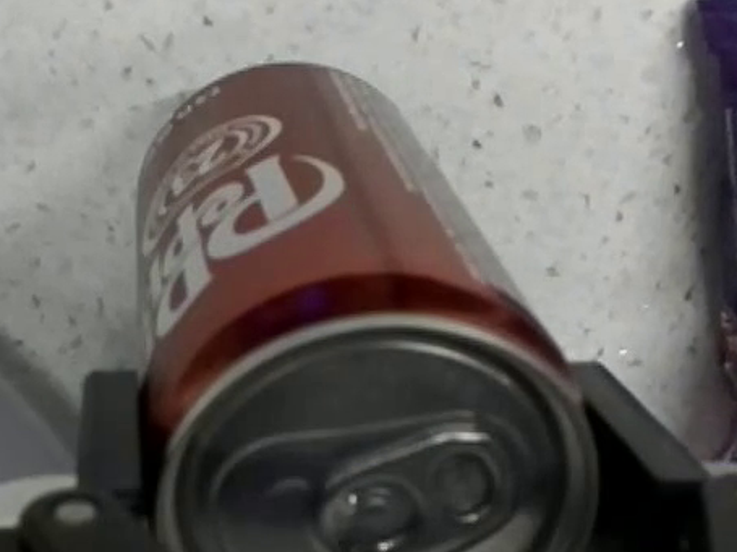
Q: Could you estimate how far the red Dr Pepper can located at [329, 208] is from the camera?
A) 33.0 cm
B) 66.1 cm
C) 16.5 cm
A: C
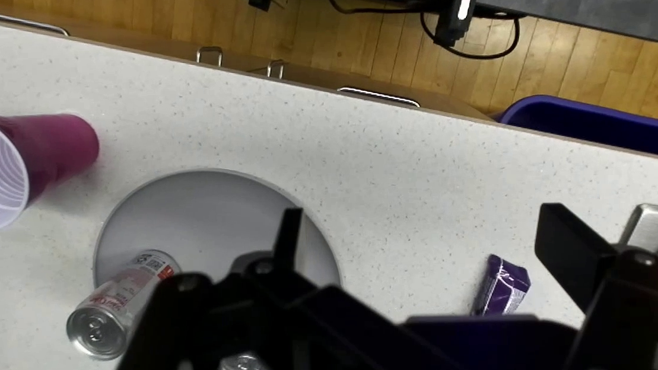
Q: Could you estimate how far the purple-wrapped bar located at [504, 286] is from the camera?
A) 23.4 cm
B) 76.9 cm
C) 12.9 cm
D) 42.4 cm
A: D
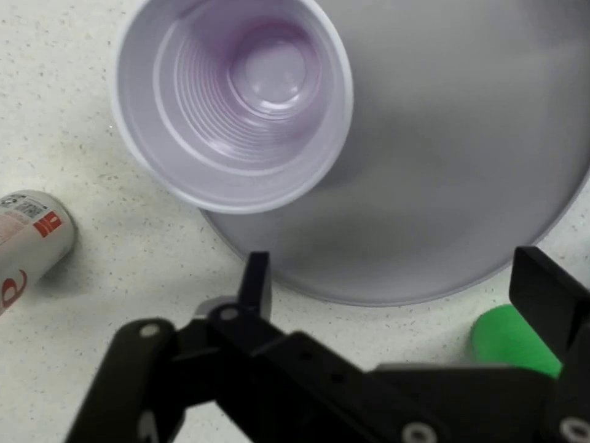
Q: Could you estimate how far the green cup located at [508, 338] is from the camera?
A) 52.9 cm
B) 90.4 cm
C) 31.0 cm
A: C
